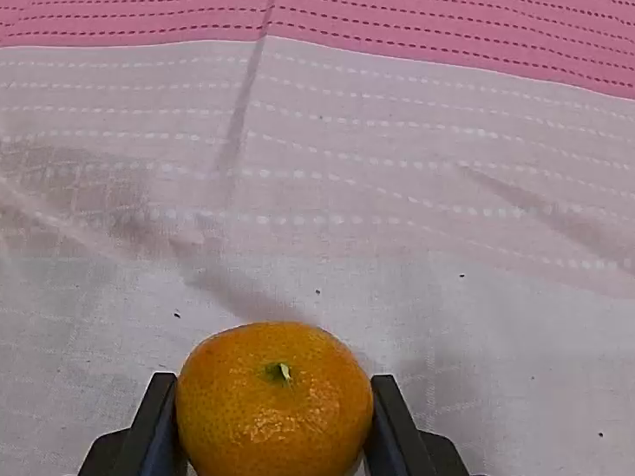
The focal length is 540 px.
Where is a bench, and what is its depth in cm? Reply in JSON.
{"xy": [535, 273], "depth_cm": 15.5}
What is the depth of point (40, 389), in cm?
13.0
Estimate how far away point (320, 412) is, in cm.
9.7
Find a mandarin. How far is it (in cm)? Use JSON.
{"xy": [272, 416], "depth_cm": 9.6}
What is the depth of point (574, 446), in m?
0.119
